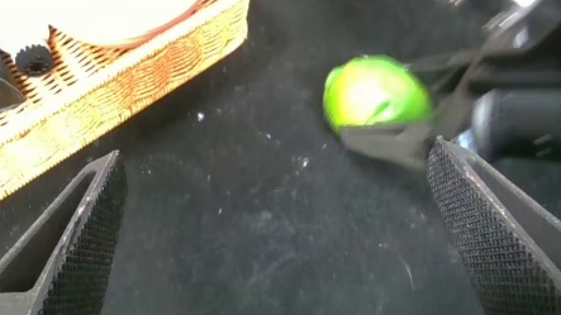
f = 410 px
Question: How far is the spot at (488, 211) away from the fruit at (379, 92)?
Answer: Around 8.0 in, point to point.

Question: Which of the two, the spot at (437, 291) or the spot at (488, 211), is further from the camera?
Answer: The spot at (437, 291) is the farther one.

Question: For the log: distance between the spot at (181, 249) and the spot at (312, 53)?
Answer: Around 8.0 in, point to point.

